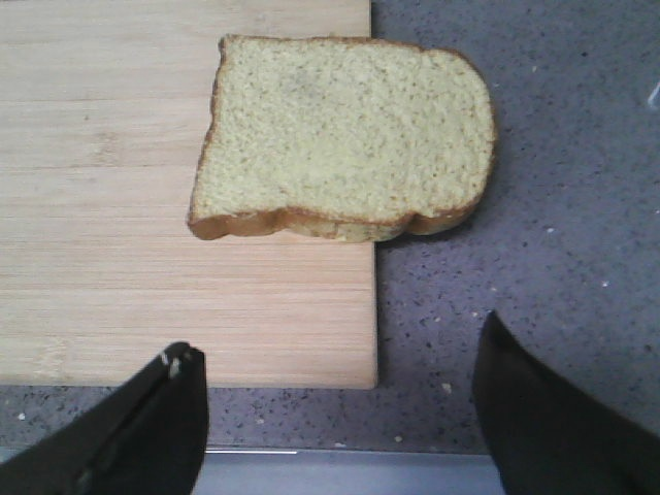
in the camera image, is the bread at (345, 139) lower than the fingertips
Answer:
No.
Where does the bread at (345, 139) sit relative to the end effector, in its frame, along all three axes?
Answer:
Travel 0.005 meters right, 0.028 meters up and 0.147 meters forward.
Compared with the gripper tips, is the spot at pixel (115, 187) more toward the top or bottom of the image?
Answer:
The spot at pixel (115, 187) is nearer the top of the image than the gripper tips.
